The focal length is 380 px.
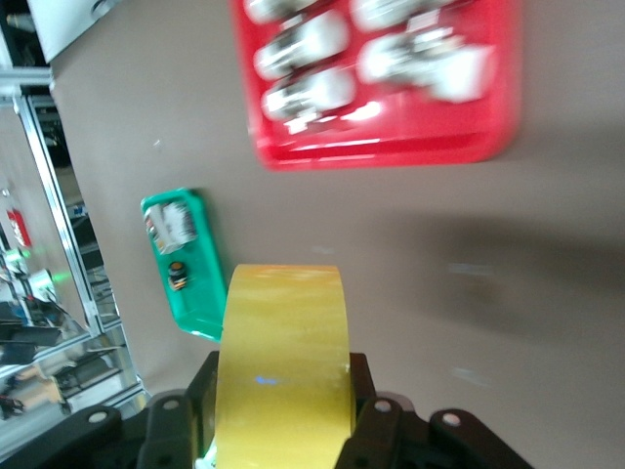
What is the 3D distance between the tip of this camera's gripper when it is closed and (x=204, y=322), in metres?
0.755

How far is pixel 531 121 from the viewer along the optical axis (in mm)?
312

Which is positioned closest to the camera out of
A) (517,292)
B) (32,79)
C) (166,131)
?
(517,292)

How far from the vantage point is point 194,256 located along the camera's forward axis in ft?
2.700

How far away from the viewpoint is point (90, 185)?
1211 millimetres

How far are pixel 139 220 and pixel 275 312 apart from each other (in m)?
0.963

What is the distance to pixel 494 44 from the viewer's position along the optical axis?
29.1 centimetres

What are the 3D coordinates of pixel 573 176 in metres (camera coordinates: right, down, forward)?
(0.210, -0.048, 0.303)

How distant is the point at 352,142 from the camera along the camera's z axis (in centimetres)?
44.5

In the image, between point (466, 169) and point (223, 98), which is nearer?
point (466, 169)

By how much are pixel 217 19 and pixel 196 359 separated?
797mm

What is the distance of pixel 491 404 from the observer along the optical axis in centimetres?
41.6

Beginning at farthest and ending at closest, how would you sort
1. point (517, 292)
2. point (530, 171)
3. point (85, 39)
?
point (85, 39)
point (517, 292)
point (530, 171)

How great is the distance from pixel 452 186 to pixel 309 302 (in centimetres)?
27.1

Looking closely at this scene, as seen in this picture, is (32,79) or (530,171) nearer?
(530,171)

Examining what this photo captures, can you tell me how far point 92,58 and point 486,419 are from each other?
110.2cm

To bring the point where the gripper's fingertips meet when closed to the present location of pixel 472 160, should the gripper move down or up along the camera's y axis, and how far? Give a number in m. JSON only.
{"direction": "up", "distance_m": 0.125}

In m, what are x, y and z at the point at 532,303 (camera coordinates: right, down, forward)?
(0.206, 0.064, 0.355)

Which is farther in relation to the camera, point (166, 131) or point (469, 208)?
point (166, 131)

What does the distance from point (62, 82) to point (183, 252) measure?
74.0cm

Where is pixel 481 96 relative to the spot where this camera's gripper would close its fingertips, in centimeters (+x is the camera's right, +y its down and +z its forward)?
(15.0, -17.7, 15.0)

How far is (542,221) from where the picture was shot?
32.9 cm

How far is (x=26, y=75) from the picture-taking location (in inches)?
44.46

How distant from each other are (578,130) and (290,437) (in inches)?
12.11

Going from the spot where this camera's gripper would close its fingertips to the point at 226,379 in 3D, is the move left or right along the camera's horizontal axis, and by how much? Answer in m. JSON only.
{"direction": "left", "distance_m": 0.023}

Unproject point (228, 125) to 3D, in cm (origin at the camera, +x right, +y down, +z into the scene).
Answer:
(-14.0, -17.8, 60.8)

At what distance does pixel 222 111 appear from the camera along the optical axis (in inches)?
24.04
